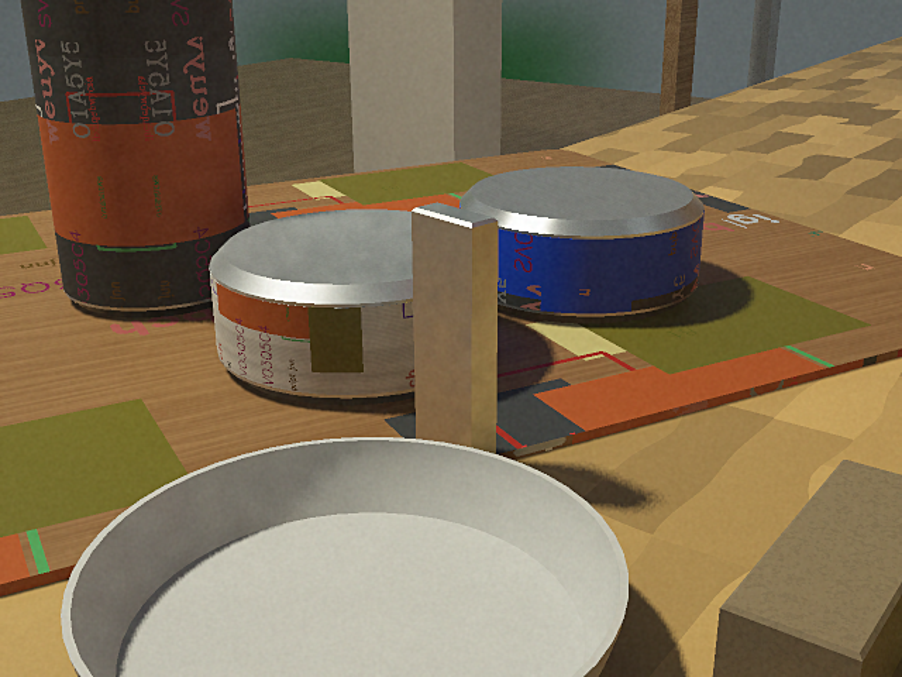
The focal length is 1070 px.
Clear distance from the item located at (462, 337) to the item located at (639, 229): 3.5 inches
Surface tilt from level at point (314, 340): 90 degrees
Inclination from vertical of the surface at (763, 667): 0 degrees
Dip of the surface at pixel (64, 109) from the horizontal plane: 90 degrees
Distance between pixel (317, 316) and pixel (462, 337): 2.1 inches
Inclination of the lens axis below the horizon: 22 degrees
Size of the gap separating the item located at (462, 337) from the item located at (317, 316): 1.0 inches
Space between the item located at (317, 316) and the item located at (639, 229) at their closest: 0.4 inches
